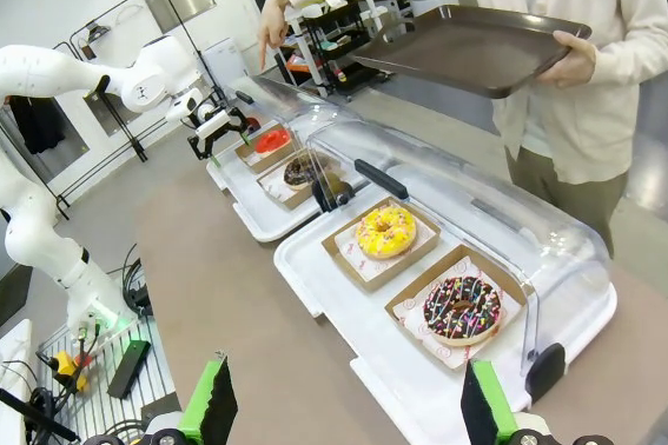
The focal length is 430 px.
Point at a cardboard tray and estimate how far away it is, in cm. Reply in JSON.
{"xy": [329, 243], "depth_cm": 67.2}
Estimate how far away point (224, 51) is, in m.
3.61
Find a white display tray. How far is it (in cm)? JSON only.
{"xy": [412, 385], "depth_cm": 47.8}
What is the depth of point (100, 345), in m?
0.97
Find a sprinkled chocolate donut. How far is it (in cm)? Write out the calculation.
Pixel: (462, 309)
Endpoints: (424, 315), (500, 304)
Span in pixels = √((500 - 424)² + (315 - 304)²) = 77 px
Real span ≈ 9.4 cm
Distance from the camera = focal length × real span / span in pixels = 430 × 9.4 / 77 = 52.5 cm
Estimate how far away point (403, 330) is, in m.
0.54
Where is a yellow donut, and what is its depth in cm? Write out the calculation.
Pixel: (387, 232)
Endpoints: (358, 241), (415, 222)
Span in pixels = √((415 - 358)² + (241 - 222)²) = 60 px
Real span ≈ 9.1 cm
Distance from the camera = focal length × real span / span in pixels = 430 × 9.1 / 60 = 65.2 cm
